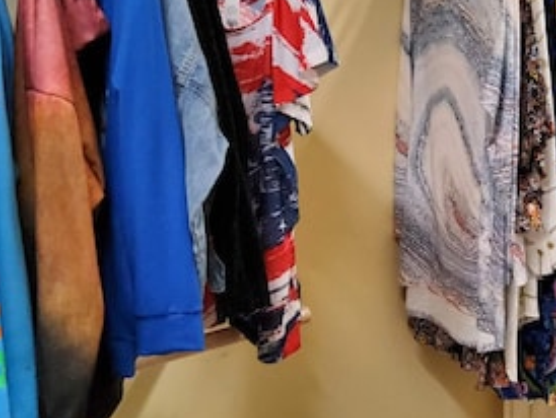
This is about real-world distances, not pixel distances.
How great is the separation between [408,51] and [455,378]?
0.87m

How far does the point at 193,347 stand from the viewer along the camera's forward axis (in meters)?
1.36

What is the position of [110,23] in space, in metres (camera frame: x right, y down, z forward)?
(-0.22, -0.25, 1.36)

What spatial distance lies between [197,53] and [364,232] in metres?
0.89

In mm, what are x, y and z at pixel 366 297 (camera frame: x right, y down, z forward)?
(202, 202, 2232)

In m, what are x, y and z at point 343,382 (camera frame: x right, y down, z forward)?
(0.15, 0.40, 2.24)

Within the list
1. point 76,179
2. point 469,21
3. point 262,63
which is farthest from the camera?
point 469,21

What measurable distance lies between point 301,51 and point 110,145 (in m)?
0.38

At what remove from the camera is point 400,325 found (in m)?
2.31

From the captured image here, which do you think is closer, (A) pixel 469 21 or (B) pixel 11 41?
(B) pixel 11 41

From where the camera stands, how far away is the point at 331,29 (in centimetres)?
207

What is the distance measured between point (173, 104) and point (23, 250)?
10.8 inches

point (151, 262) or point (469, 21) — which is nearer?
point (151, 262)

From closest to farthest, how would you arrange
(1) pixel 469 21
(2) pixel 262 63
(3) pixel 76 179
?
(3) pixel 76 179 < (2) pixel 262 63 < (1) pixel 469 21

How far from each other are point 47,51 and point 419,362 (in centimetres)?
139

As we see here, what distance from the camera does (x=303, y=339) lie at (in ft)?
7.02

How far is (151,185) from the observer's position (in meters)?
1.34

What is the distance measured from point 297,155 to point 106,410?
32.3 inches

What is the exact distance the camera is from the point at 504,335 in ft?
6.43

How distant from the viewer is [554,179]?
1.88m

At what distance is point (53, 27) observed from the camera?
1286 millimetres

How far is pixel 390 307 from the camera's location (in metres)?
2.28
